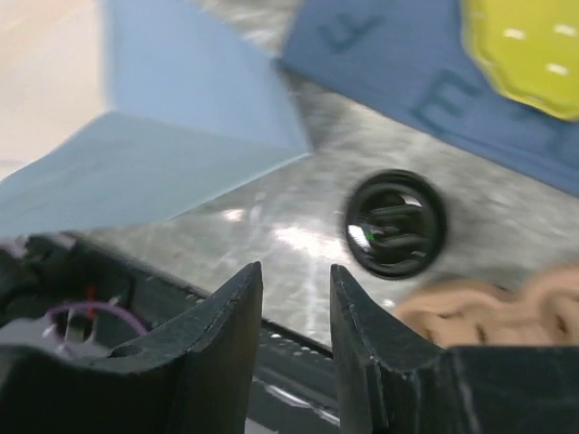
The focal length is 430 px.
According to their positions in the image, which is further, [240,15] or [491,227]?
[240,15]

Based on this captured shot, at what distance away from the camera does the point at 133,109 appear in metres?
0.226

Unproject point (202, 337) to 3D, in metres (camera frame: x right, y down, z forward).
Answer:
(-0.017, 0.024, 0.085)

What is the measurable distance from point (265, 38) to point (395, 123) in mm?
176

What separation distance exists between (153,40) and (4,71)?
8.1cm

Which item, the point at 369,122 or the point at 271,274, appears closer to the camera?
the point at 369,122

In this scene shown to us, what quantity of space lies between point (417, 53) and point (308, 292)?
27.1cm

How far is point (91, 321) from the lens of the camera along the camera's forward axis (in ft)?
1.992

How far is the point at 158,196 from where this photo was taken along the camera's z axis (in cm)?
40.4

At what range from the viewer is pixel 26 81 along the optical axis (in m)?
0.236

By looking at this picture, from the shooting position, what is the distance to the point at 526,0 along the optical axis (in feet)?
1.173

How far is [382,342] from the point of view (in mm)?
80

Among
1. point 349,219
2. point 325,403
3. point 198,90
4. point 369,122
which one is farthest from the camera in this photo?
point 325,403

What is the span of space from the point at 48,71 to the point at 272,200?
28.0 centimetres

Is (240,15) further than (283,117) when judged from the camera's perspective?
Yes

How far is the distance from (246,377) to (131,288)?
0.496 meters

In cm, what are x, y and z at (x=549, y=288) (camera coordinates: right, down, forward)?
(19.8, 5.4, 31.2)

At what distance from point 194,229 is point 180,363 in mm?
472

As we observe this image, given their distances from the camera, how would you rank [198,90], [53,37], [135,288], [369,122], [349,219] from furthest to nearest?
[135,288], [369,122], [349,219], [198,90], [53,37]

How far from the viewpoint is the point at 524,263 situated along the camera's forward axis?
38.2 cm

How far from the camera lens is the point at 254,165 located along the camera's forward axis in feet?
1.400

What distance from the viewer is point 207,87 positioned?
303 millimetres

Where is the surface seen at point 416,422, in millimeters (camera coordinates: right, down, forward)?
(13, 22, 44)
